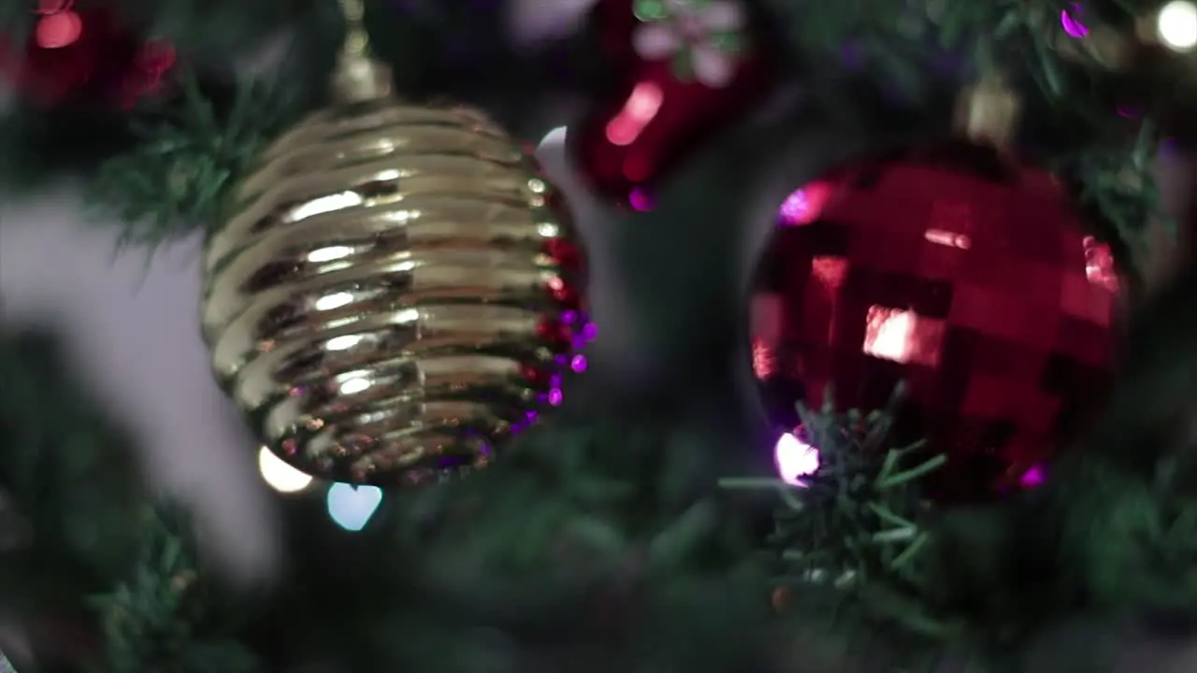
sensor-to-pixel 383,524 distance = 15.0 inches
the faceted red ball ornament at 941,307 depth from viewpoint = 10.7 inches
nearest to cam (pixel 954,333|pixel 697,567) = Pixel 954,333
